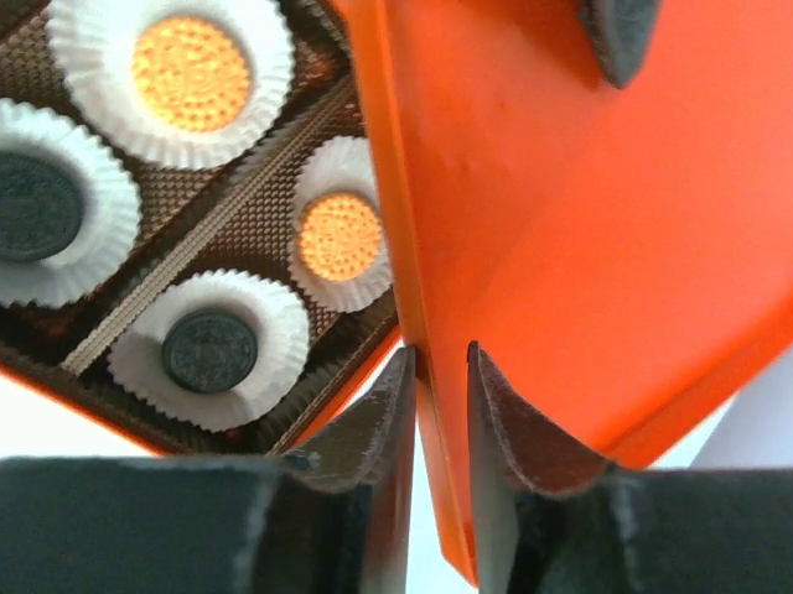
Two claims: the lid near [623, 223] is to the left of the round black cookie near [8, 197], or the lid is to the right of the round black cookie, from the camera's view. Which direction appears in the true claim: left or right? Right.
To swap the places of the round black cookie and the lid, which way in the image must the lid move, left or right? Left.
